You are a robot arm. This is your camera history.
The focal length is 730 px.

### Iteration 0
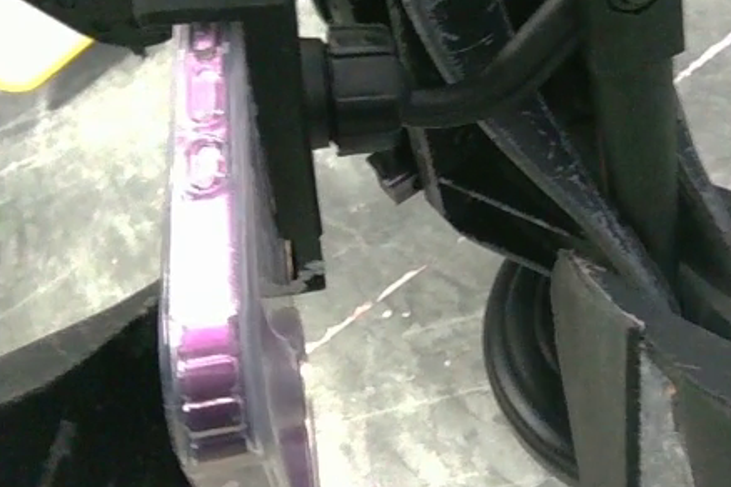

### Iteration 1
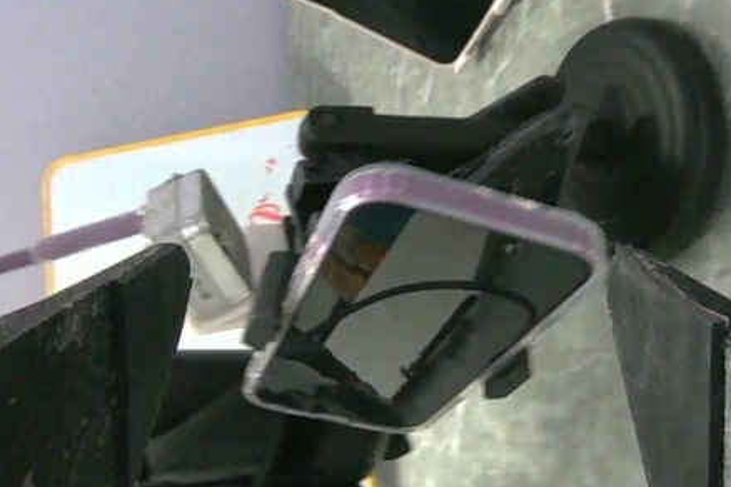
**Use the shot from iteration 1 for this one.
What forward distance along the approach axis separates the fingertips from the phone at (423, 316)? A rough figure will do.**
~24 mm

